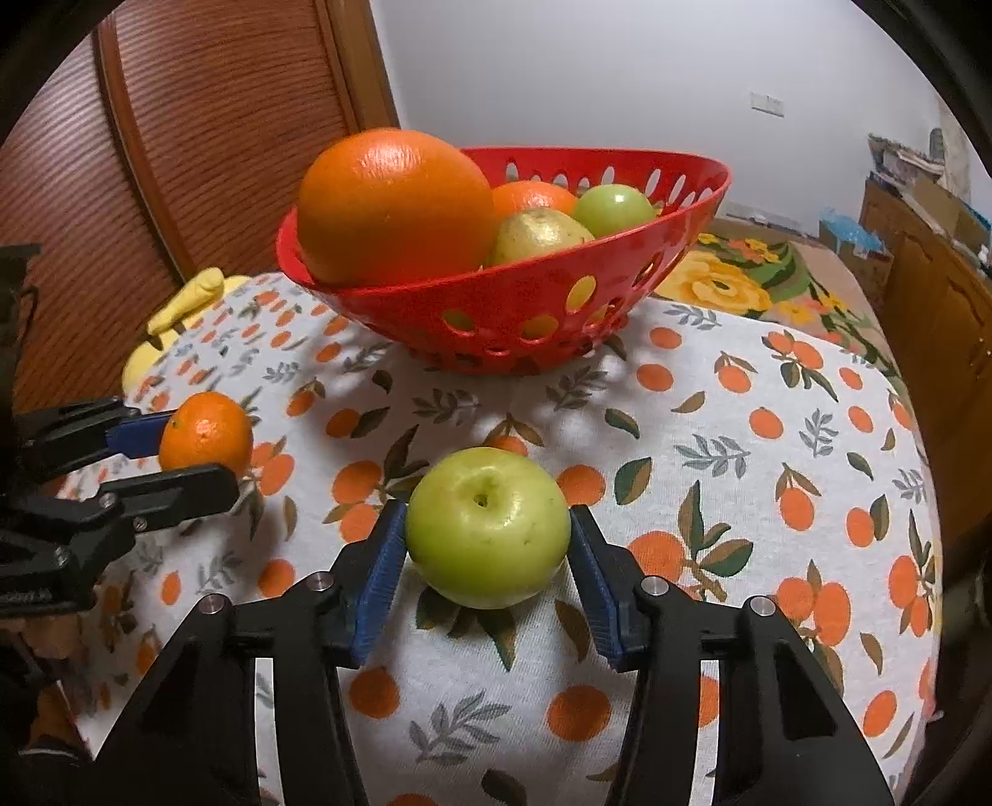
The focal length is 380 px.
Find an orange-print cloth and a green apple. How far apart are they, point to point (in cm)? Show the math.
Orange-print cloth: pixel (775, 496), depth ~ 13.0 cm
Green apple: pixel (488, 527), depth ~ 9.5 cm
Offset across the image ~ 12.8 cm
Depth offset = 13.0 - 9.5 = 3.5 cm
Total distance = sqrt(offset across the image**2 + depth offset**2) = sqrt(12.8**2 + 3.5**2) = 13.3 cm
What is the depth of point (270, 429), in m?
0.212
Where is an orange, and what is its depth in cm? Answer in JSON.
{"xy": [206, 437], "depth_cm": 10.6}
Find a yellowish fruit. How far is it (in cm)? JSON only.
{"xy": [543, 235], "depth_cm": 14.8}
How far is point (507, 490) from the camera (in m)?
0.100
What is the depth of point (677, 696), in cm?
4.5
